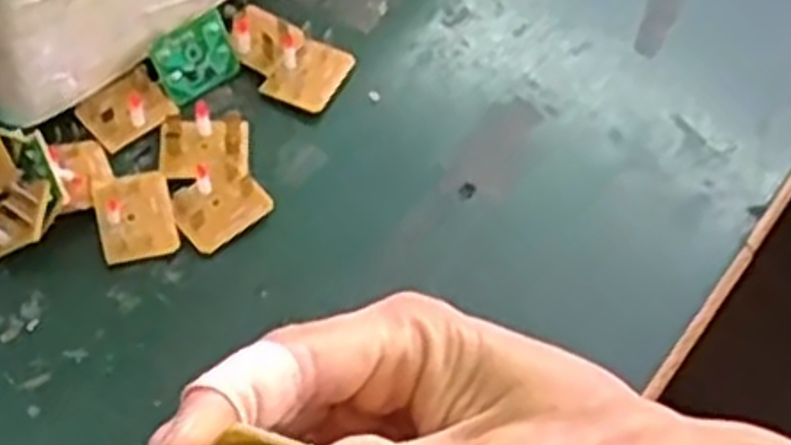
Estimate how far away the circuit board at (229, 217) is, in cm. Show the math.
Edge pixels: (180, 232), (256, 179)
Physical size ≈ 3.1 cm
Size in pixels = √((256 - 180)² + (232 - 179)²) = 93 px
Focal length ≈ 1110 px
Depth = focal length · physical size / size in pixels = 1110 · 3.1 / 93 = 37.0 cm
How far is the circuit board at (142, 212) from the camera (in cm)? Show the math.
Edge pixels: (128, 175), (146, 259)
Physical size ≈ 2.8 cm
Size in pixels = √((146 - 128)² + (259 - 175)²) = 86 px
Depth = focal length · physical size / size in pixels = 1110 · 2.8 / 86 = 36.1 cm
